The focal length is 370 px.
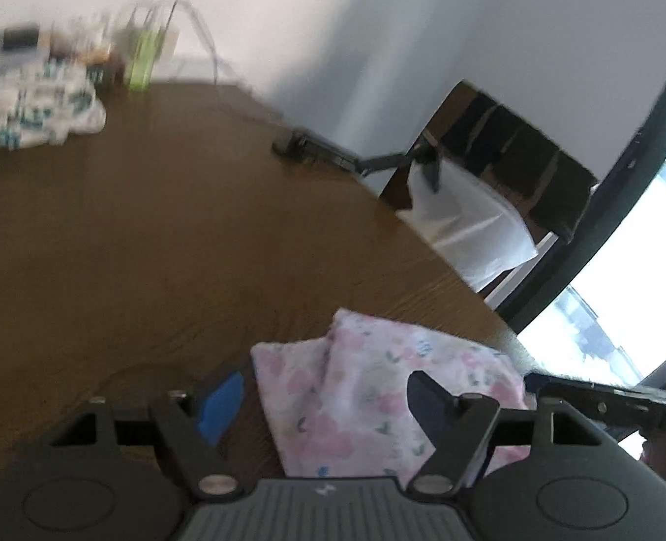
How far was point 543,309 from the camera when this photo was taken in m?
1.04

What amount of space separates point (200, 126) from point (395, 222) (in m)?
0.27

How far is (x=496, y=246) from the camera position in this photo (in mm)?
606

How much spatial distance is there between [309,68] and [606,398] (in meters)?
0.82

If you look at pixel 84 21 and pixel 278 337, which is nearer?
pixel 278 337

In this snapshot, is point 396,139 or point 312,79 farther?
point 396,139

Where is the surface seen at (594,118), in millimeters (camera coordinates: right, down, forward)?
(741, -444, 781)

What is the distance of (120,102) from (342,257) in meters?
0.37

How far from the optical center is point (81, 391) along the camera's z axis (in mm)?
147

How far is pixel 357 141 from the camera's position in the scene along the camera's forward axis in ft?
3.40

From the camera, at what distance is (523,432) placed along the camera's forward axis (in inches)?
3.05

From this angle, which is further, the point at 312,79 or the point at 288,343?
the point at 312,79

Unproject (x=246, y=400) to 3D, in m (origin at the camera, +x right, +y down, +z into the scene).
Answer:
(-0.047, 0.070, 0.186)

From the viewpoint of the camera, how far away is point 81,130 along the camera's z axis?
30.2cm

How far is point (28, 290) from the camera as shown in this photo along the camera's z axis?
16.8 centimetres

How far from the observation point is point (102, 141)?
0.31 meters

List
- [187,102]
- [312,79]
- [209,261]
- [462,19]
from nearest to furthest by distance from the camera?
[209,261]
[187,102]
[312,79]
[462,19]

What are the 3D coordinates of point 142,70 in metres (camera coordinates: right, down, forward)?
(-0.279, -0.302, 0.431)

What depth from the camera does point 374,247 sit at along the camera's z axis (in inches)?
14.01

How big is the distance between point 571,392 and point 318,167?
374mm

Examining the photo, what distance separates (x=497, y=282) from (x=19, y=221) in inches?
30.18

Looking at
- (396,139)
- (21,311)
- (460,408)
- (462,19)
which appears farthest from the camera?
(396,139)

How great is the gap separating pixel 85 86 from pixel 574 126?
111.8cm
